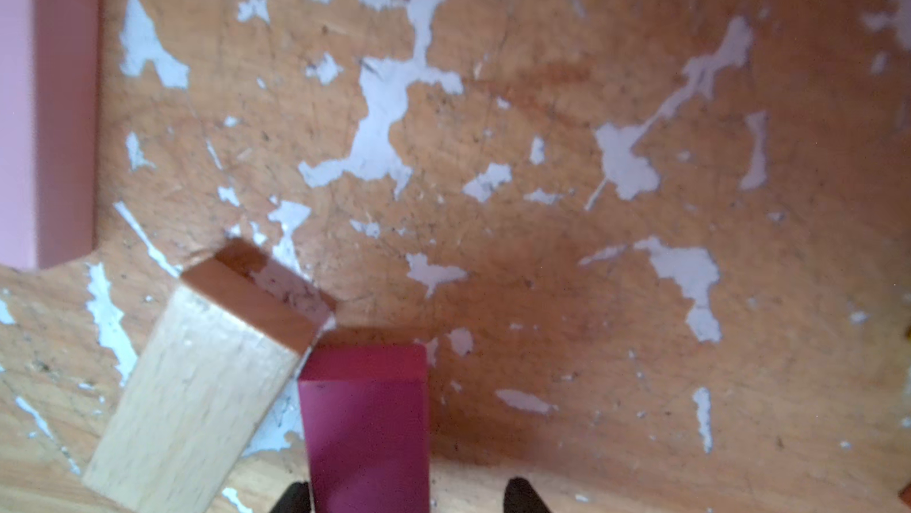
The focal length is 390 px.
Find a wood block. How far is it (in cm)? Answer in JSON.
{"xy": [228, 345], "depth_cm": 8.2}
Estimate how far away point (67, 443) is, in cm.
10.9
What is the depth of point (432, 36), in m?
0.08
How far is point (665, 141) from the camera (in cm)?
8.2
